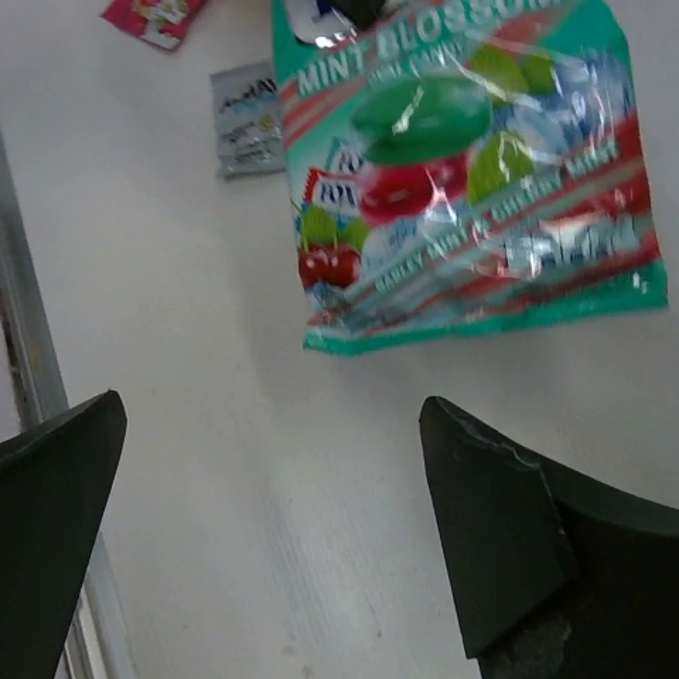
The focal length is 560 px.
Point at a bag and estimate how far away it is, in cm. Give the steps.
Position in the image: (468, 183)
Edges: (289, 180), (639, 143)
Apparent span = √((639 - 289)² + (180 - 143)²) = 352 px
Real span ≈ 12.3 cm
Depth = focal length × real span / apparent span = 560 × 12.3 / 352 = 19.6 cm
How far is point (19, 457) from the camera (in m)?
0.098
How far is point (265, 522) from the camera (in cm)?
34.7
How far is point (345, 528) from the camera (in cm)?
33.1
